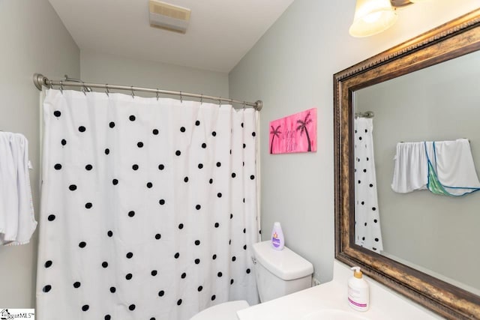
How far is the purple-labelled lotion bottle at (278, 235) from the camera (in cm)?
128.2
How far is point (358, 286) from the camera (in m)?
0.77
